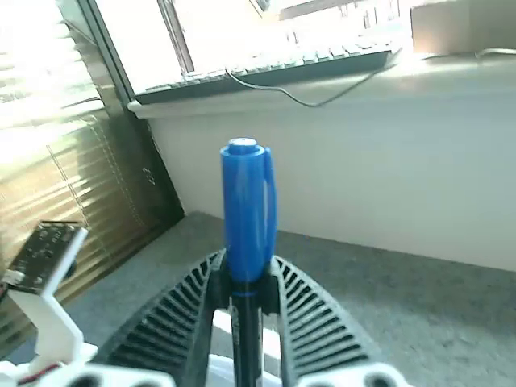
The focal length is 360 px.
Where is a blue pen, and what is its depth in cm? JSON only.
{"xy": [247, 176], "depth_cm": 10.2}
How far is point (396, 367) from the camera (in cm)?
39.3
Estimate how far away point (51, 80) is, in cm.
64.8
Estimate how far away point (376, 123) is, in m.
0.467
